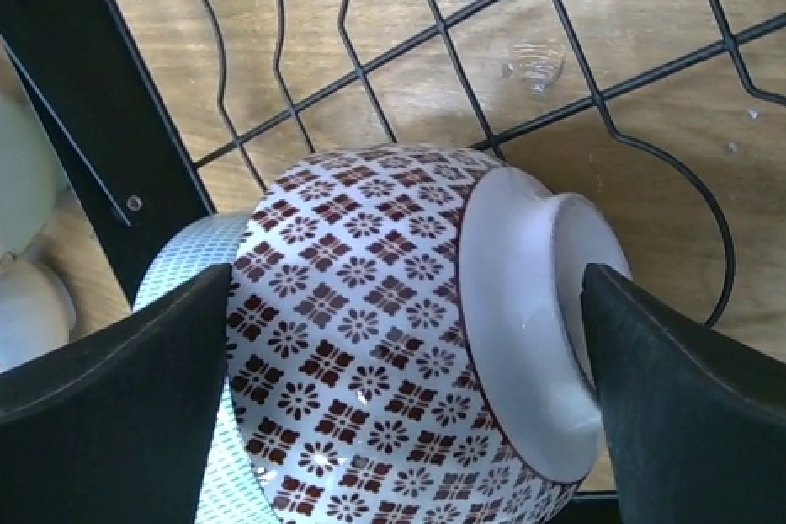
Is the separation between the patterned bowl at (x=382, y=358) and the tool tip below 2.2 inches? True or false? true
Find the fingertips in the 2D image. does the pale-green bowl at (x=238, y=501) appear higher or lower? In the 2D image, the pale-green bowl at (x=238, y=501) appears lower than the fingertips.
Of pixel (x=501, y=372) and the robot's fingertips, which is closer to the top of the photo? The robot's fingertips are nearer the top of the photo than pixel (x=501, y=372).
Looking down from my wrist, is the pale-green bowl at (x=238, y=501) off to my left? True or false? true
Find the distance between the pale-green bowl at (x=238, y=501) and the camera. The depth is 6.7 inches.
